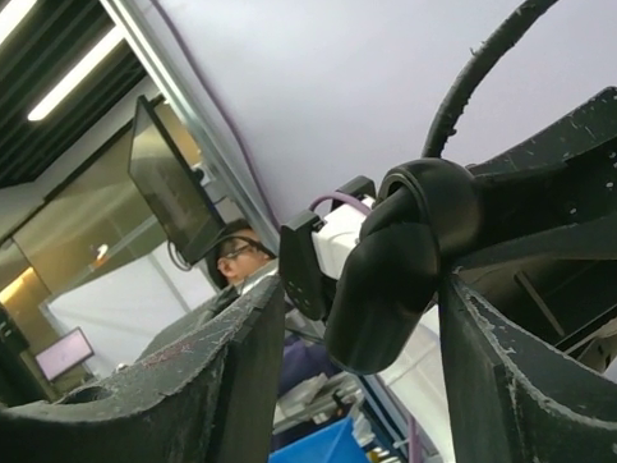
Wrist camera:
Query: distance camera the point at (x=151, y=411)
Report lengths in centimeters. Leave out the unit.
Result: 6.6
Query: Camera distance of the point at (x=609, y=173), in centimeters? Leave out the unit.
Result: 20.6
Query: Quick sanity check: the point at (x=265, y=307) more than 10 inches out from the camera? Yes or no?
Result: No.
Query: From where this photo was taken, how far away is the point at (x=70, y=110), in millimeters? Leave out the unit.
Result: 4049
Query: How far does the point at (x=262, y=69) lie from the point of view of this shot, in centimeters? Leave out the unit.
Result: 83.0
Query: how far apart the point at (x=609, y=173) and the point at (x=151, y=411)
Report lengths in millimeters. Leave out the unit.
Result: 201
